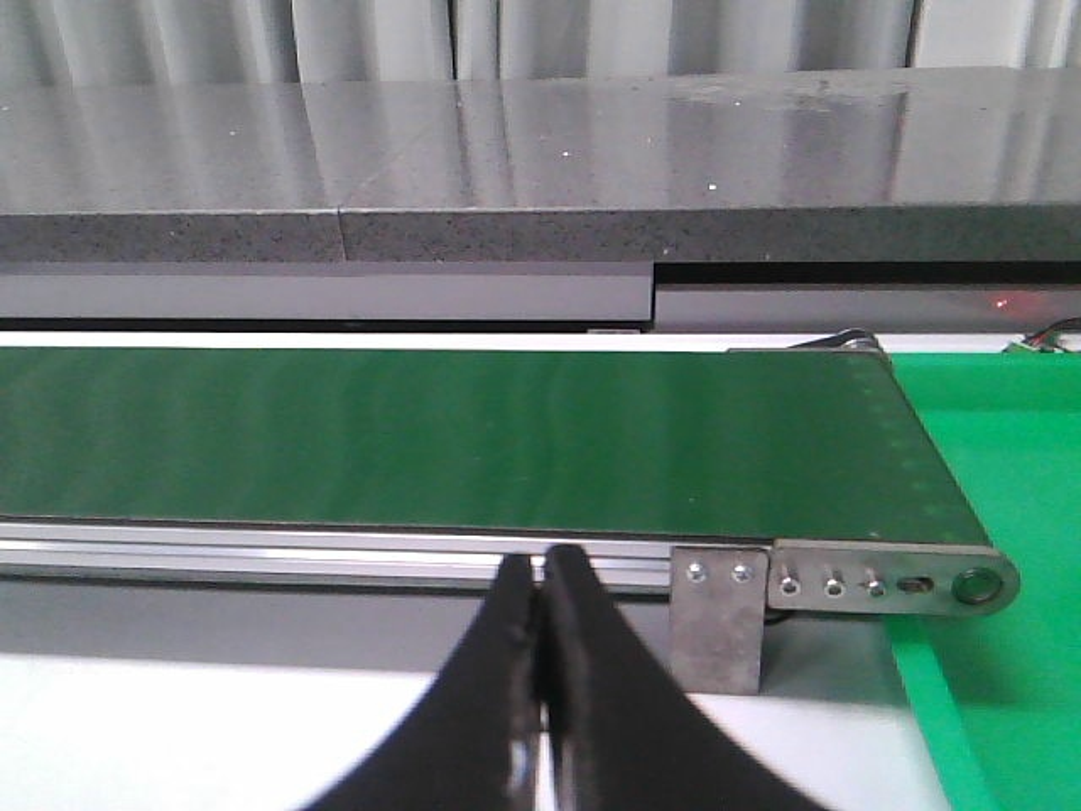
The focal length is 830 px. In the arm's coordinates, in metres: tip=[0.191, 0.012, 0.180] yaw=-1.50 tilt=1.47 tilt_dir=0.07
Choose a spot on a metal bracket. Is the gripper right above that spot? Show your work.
Metal bracket: at (718, 583)
Going straight down, the gripper lands: below the image
Gap right in the image ≈ 0.058 m
Gap up in the image ≈ 0.145 m
Image right, in the arm's axes = (cos(yaw), sin(yaw)) = (cos(-1.50), sin(-1.50)) = (0.071, -0.997)
Image up, in the arm's axes = (-sin(yaw), cos(yaw)) = (0.997, 0.071)
Move = gap right * image right + gap up * image up = 0.058 * (0.071, -0.997) + 0.145 * (0.997, 0.071) = (0.149, -0.048) m
New position = tip + move = (0.191, 0.012) + (0.149, -0.048) = (0.340, -0.036) m
Distance to move = sqrt(0.149^2 + (-0.048)^2) = 0.157 m
Lined up (within 0.02 m)? 0.157 >= 0.02, so no
